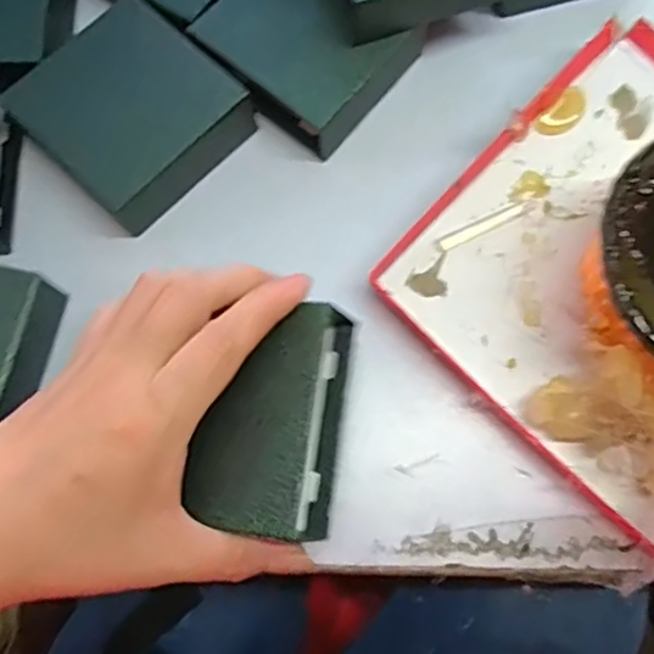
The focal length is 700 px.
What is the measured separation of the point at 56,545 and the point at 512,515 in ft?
0.645

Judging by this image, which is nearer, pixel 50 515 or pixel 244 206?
pixel 50 515

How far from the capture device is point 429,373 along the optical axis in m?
0.351

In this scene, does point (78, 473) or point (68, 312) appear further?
point (68, 312)

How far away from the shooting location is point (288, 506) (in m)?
0.269

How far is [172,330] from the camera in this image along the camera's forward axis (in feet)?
0.908

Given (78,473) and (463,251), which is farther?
(463,251)

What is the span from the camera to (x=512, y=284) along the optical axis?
1.146ft

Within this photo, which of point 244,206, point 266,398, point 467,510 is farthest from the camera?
point 244,206

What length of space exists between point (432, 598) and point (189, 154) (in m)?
0.327

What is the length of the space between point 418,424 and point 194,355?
0.415 ft

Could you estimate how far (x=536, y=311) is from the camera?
1.136ft

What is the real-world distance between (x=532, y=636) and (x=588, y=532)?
0.144m

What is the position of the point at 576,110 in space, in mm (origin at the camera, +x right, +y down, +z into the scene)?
(132, -115, 355)

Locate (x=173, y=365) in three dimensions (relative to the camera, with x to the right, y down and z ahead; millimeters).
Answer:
(-57, 14, 270)

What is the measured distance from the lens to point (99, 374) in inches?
10.74

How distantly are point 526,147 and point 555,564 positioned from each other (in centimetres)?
20.6

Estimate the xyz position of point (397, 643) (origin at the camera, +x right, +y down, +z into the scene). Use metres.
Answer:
(0.046, 0.202, 0.466)

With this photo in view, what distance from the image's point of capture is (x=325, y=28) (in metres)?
0.371

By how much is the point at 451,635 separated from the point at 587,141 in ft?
1.035

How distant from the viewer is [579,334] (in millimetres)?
341

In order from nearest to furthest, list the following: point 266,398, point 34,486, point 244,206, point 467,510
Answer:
point 34,486 < point 266,398 < point 467,510 < point 244,206

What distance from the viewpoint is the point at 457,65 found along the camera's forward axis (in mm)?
392
